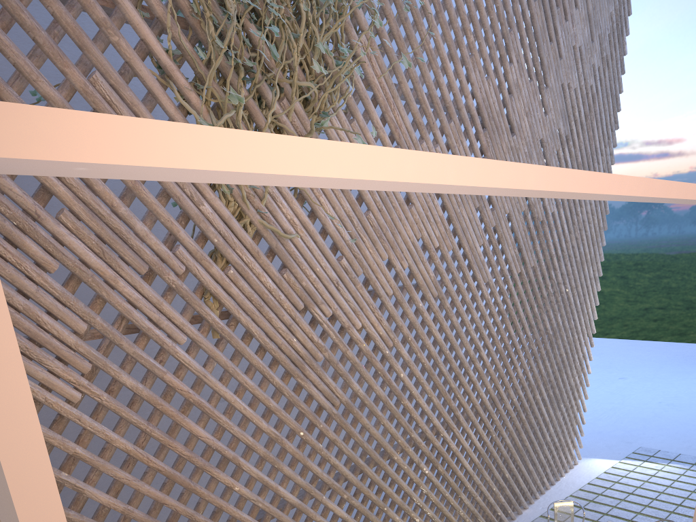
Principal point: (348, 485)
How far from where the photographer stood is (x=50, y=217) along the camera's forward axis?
1310 mm

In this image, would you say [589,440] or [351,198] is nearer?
[351,198]

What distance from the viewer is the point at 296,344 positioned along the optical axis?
2.01 m

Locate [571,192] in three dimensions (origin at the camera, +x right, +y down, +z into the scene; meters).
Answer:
(0.08, -0.11, 0.21)

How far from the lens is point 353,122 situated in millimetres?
2007

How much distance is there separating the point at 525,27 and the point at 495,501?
265 centimetres

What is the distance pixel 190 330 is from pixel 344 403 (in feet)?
2.60

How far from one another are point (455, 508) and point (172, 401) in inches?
69.4

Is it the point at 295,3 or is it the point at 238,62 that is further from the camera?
the point at 295,3

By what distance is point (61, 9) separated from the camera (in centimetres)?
124

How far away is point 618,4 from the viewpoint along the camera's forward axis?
12.1 feet

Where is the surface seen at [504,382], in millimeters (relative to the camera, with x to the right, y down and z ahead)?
(976, -645, 3483)

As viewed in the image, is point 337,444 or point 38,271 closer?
point 38,271

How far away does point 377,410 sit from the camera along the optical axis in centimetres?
247

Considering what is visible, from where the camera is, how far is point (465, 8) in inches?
163

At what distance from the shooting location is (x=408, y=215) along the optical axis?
2.37 metres

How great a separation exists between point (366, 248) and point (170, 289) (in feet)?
2.89

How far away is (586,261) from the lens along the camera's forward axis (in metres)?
4.20

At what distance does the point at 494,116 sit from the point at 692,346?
9.12 metres

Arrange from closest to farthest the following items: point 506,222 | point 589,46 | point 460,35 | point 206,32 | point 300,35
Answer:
1. point 206,32
2. point 300,35
3. point 460,35
4. point 506,222
5. point 589,46

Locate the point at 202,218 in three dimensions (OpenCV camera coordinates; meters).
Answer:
(-0.42, -0.77, 1.62)

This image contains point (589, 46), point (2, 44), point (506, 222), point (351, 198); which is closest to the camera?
point (2, 44)

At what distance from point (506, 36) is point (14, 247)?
2.61m
